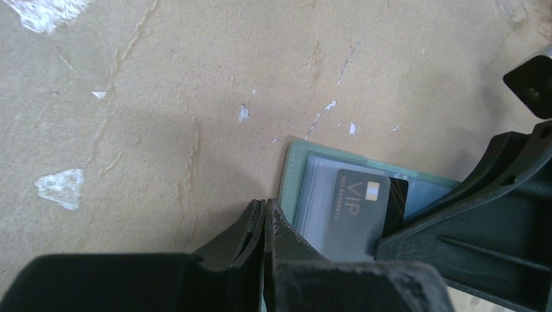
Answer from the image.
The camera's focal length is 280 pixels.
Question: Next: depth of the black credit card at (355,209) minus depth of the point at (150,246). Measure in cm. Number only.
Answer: 3.6

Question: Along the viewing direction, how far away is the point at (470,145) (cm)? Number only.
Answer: 22.9

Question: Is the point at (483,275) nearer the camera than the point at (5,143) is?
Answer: nope

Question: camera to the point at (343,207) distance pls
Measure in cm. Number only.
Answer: 16.5

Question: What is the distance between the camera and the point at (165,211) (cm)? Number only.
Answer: 13.3

